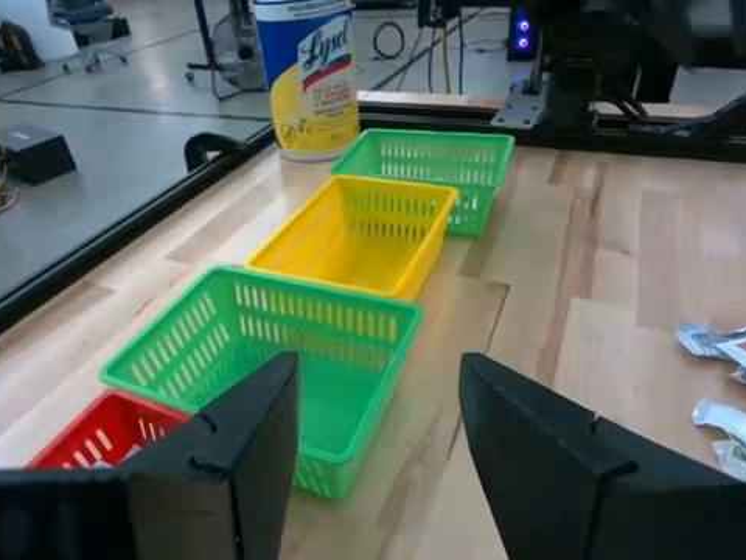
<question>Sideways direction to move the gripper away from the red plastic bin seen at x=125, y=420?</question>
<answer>right</answer>
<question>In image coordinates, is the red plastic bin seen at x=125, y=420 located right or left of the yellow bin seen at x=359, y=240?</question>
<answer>left</answer>
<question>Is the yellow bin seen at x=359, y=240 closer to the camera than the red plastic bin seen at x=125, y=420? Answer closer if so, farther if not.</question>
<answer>farther</answer>
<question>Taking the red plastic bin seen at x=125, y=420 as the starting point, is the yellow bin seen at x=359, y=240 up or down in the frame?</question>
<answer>up</answer>
